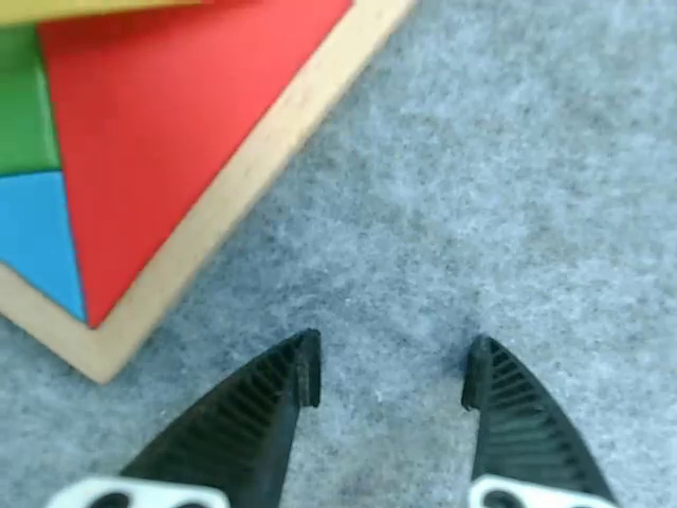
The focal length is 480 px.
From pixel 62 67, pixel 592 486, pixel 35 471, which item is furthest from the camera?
pixel 35 471

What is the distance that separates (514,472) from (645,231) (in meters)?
0.07

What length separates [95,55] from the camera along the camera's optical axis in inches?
3.98

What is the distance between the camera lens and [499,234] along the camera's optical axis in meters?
0.12

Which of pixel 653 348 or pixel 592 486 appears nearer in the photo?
pixel 592 486

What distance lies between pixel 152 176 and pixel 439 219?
6.6 centimetres

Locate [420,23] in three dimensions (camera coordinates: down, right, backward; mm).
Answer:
(-53, 16, -110)

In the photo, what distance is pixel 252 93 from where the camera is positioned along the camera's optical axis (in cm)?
10.4

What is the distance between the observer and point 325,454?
12.3cm

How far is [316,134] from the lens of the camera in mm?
113

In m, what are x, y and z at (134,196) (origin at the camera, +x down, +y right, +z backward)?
(-0.013, -0.048, -0.106)

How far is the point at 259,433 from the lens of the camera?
3.43 inches

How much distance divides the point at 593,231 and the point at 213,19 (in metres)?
0.10

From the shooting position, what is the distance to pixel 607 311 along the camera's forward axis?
11.8cm

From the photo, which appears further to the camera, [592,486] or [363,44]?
[363,44]

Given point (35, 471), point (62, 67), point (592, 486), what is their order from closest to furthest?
point (592, 486), point (62, 67), point (35, 471)

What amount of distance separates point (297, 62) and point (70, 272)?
0.228 ft

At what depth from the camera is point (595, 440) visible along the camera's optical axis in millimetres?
123

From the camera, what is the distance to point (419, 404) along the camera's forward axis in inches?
4.78

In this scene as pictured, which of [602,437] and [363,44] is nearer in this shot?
[363,44]

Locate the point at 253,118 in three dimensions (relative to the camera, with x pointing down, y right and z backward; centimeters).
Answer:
(-3.0, -2.1, -10.4)
